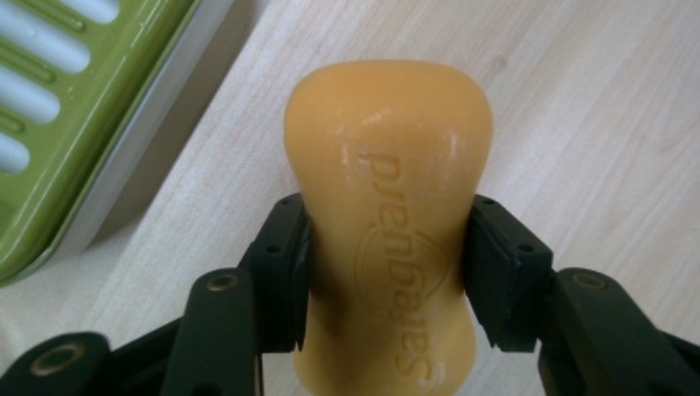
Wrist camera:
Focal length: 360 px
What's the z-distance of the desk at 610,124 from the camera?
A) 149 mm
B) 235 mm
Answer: A
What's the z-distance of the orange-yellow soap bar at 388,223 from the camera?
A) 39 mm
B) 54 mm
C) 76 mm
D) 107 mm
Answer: C
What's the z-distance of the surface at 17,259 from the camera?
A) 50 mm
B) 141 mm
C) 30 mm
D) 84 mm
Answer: D
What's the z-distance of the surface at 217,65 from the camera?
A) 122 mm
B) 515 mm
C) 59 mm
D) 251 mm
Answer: A
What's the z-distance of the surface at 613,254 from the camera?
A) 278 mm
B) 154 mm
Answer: B
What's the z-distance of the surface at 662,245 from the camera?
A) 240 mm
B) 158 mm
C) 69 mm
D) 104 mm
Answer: B
